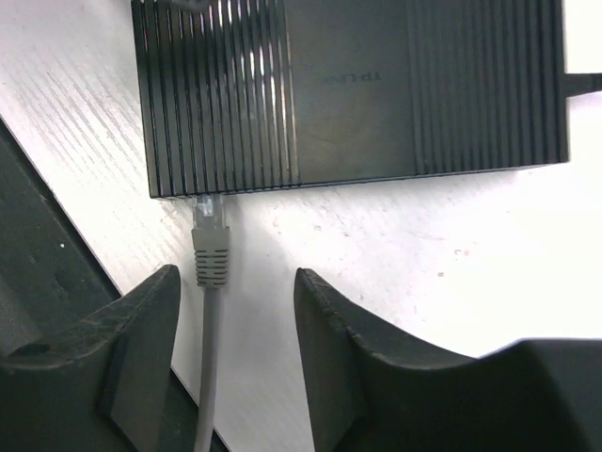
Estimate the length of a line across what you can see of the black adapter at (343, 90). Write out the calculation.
Real span ≈ 13.7 cm
Edge pixels: (141, 99), (563, 82)
Span in pixels = √((563 − 141)² + (99 − 82)²) = 422 px
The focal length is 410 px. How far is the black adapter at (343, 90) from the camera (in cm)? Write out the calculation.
Depth = focal length × real span / span in pixels = 410 × 13.7 / 422 = 13.3 cm
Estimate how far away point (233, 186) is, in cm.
13.6
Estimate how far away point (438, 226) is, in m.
0.161
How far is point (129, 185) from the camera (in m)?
0.162
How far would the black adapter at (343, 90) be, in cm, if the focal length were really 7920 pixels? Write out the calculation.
Depth = focal length × real span / span in pixels = 7920 × 13.7 / 422 = 257.1 cm
